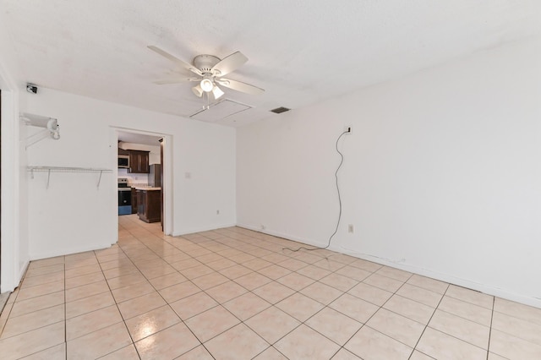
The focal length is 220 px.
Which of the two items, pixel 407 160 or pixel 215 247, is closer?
pixel 407 160

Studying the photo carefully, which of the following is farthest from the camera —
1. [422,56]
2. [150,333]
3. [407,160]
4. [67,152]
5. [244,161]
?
[244,161]

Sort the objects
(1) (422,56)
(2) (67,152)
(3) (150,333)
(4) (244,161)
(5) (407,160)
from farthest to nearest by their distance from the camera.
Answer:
(4) (244,161) → (2) (67,152) → (5) (407,160) → (1) (422,56) → (3) (150,333)

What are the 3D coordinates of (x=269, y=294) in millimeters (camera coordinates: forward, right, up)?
(2232, -13, -1146)

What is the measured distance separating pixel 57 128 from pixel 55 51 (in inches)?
55.0

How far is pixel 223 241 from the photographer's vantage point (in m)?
4.16

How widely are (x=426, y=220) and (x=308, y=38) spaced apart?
2.44 m

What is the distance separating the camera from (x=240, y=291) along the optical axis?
2279mm

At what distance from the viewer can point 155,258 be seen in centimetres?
325

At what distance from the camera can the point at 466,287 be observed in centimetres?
239

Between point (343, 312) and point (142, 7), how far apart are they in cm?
296

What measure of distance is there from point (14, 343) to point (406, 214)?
3797 millimetres

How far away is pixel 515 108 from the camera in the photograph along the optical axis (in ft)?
7.09

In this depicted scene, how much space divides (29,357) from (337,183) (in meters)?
3.52

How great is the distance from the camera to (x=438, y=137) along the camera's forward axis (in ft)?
8.50

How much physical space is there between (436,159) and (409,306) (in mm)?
1645

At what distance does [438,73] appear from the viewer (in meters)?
2.58

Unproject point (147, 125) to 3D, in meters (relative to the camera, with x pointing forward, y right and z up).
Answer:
(4.14, -2.28, 1.01)

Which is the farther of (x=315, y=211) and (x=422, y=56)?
(x=315, y=211)

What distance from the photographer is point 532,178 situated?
2.08m

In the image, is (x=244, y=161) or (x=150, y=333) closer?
(x=150, y=333)

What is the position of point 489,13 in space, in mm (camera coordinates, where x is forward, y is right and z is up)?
(1771, 1735, 1325)

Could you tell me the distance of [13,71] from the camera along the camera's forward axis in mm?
2334
